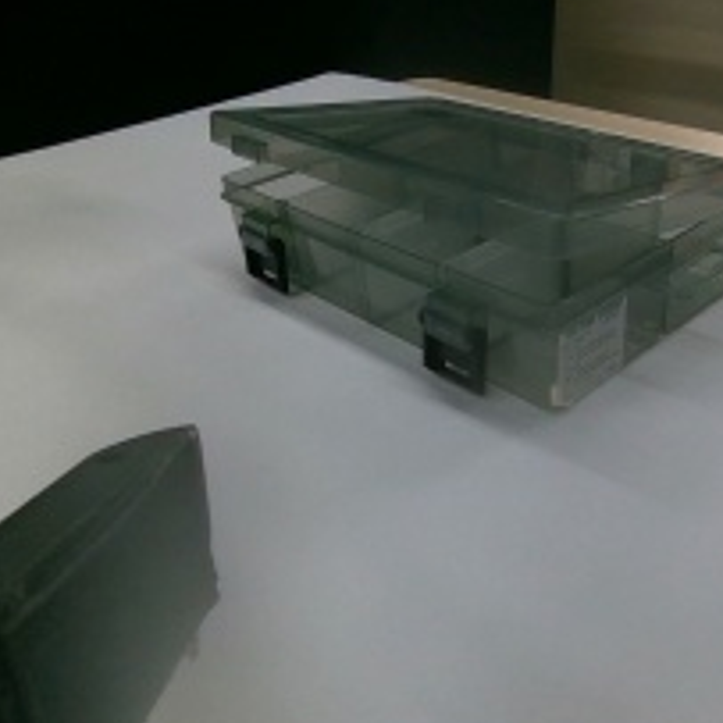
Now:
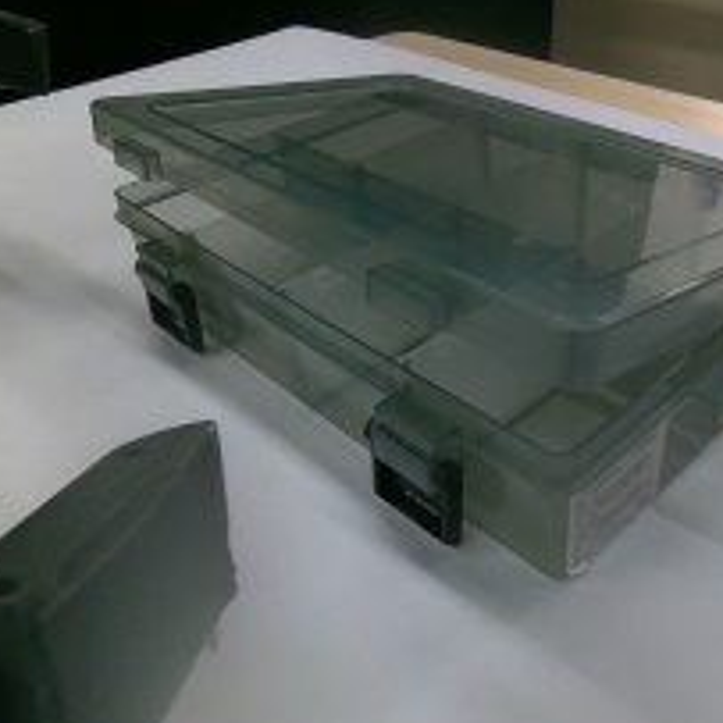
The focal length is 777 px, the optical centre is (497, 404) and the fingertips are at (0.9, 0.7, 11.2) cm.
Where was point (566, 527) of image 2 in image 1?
[557, 362]
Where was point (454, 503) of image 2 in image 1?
[481, 359]
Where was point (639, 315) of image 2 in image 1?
[607, 213]
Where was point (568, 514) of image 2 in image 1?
[557, 351]
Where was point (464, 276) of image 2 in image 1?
[491, 196]
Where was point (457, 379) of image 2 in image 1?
[484, 273]
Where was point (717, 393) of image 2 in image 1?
[664, 285]
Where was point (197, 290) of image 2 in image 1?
[287, 245]
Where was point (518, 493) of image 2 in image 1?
[523, 343]
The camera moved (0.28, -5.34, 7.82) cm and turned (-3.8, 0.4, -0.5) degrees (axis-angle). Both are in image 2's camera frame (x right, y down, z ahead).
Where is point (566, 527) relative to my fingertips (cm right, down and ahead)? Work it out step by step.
Match in image 1: (557, 362)
Lens distortion: small
With the camera's turn undone = (557, 362) rotated by (3.8, -0.4, 0.5) degrees = (552, 311)
Disparity in y = 311 − 527 = -216 px
Pixels from centre = 311 − 404 = -93 px
Depth = (focal length × move down − pixels from centre × move ahead) / disparity = (777 × (-5.34) − (-93) × 7.82) / (-216) = (-4149.18 − (-727.26)) / (-216) = -3421.92 / (-216) = 15.8 cm
Right of the camera = (x − centre x) × depth / focal length = (566 − 497) × 15.8 / 777 = 1.4 cm
Down from the camera = (y − centre y) × depth / focal length = (527 − 404) × 15.8 / 777 = 2.5 cm
From the fingertips = (right, down, depth) − fingertips = (1.4, 2.5, 15.8) − (0.9, 0.7, 11.2) = (0.5, 1.8, 4.6) cm
If I closed now, would that point be between the fingertips? no
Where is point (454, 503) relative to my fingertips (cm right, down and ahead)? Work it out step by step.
Match in image 1: (481, 359)
Lens distortion: small
With the camera's turn undone = (481, 359) rotated by (3.8, -0.4, 0.5) degrees = (476, 307)
Disparity in y = 307 − 503 = -196 px
Pixels from centre = 307 − 404 = -97 px
Depth = (focal length × move down − pixels from centre × move ahead) / disparity = (777 × (-5.34) − (-97) × 7.82) / (-196) = (-4149.18 − (-758.54)) / (-196) = -3390.64 / (-196) = 17.3 cm
Right of the camera = (x − centre x) × depth / focal length = (454 − 497) × 17.3 / 777 = -1.0 cm
Down from the camera = (y − centre y) × depth / focal length = (503 − 404) × 17.3 / 777 = 2.2 cm
From the fingertips = (right, down, depth) − fingertips = (-1.0, 2.2, 17.3) − (0.9, 0.7, 11.2) = (-1.9, 1.5, 6.1) cm
If I closed now, would that point be between the fingertips? no
